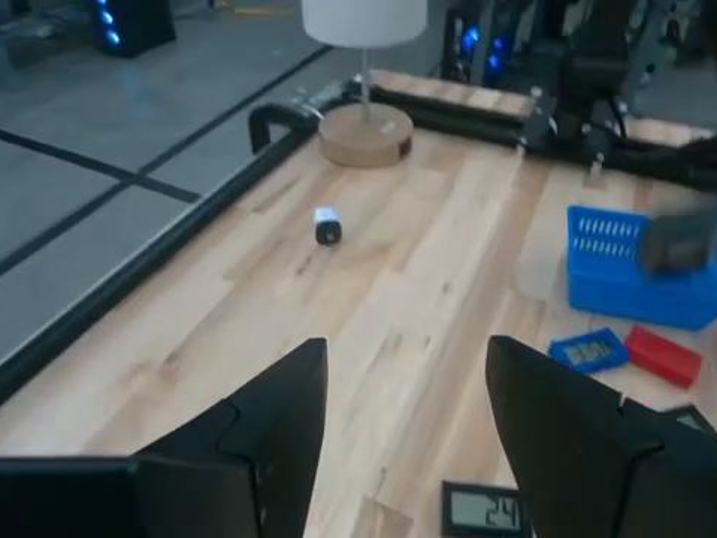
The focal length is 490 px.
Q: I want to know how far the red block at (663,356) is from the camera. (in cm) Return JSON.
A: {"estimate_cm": 43}
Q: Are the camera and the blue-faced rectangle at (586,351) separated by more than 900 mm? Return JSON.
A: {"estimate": false}
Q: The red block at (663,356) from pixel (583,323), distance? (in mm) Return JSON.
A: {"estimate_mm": 76}
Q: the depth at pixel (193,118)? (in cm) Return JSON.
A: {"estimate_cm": 282}
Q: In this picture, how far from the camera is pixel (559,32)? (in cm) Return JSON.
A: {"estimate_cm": 271}
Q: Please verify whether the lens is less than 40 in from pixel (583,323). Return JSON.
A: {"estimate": true}
